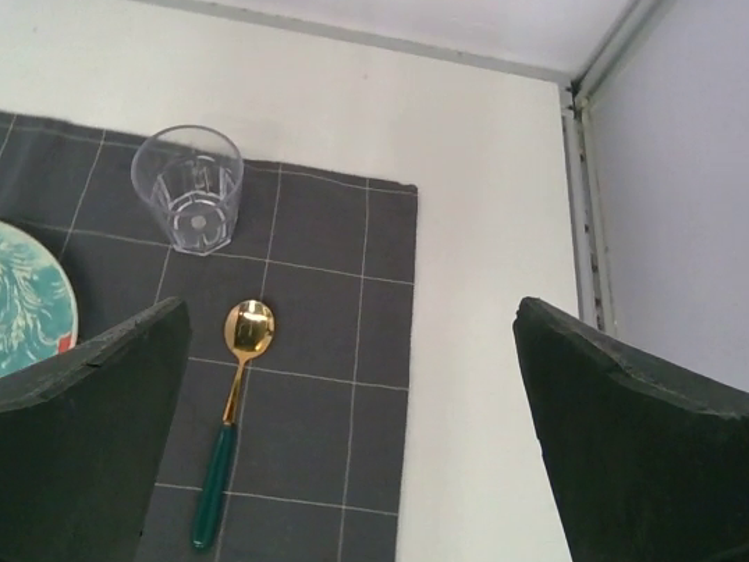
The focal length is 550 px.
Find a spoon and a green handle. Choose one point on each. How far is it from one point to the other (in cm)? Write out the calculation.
Spoon: pixel (249, 326), depth ≈ 44.1 cm
Green handle: pixel (206, 523), depth ≈ 38.5 cm
Offset in the image plane ≈ 13.5 cm
Depth offset = 44.1 - 38.5 = 5.6 cm
Straight-line distance = √(offset in the image plane² + depth offset²) = √(13.5² + 5.6²) = 14.6 cm
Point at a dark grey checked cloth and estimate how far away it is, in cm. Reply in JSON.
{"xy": [323, 242], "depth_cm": 50.7}
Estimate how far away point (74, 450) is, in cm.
8.7
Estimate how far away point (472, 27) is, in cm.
64.1
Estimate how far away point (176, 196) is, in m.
0.489
